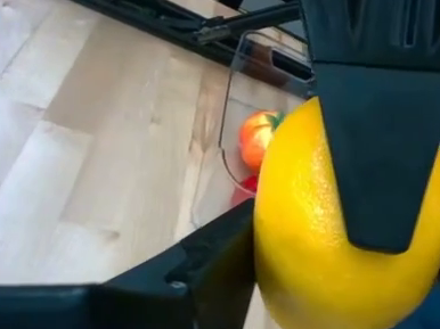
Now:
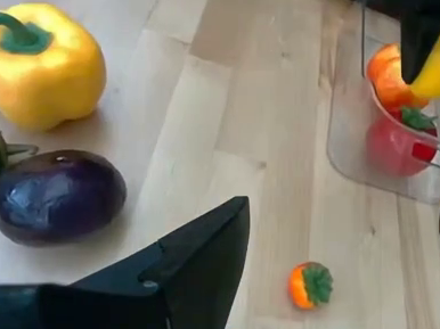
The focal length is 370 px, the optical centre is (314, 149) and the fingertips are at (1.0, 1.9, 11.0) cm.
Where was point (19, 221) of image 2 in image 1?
out of view
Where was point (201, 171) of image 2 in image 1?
[37, 245]
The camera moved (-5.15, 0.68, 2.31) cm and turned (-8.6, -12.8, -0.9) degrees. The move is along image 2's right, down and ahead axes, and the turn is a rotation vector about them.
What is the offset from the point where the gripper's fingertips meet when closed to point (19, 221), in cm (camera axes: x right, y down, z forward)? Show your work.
Match in image 1: out of view, so can't triangulate
Estimated depth ≈ 20.3 cm
Right of the camera ≈ -16.4 cm
Down from the camera ≈ 4.0 cm
Offset = (right, down, depth) - fingertips = (-16.4, 4.0, 20.3) - (1.0, 1.9, 11.0) = (-17.4, 2.1, 9.3) cm
Between the fingers? no
